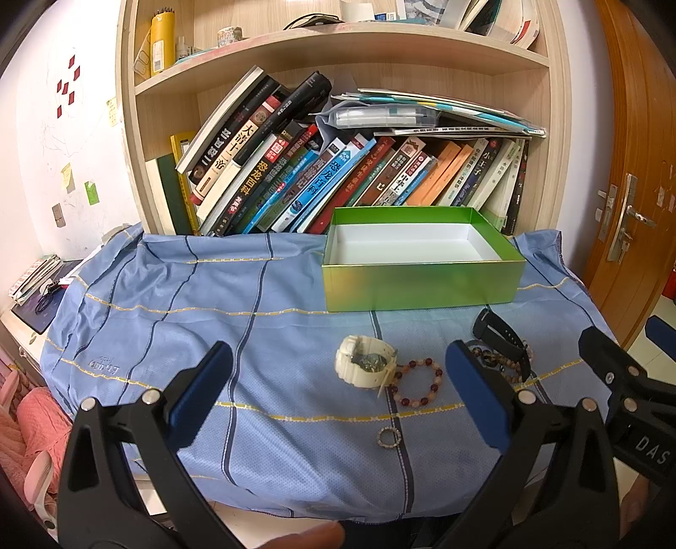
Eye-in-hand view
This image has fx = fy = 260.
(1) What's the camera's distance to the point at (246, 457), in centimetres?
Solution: Depth: 17.8 centimetres.
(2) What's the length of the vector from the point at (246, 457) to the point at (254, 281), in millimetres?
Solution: About 281 millimetres apart.
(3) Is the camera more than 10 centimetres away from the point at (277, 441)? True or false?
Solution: true
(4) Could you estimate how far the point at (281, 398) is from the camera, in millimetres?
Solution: Looks like 236 millimetres.
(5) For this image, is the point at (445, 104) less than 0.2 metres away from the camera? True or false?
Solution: false
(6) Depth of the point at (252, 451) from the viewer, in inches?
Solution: It's roughly 7.2 inches from the lens.
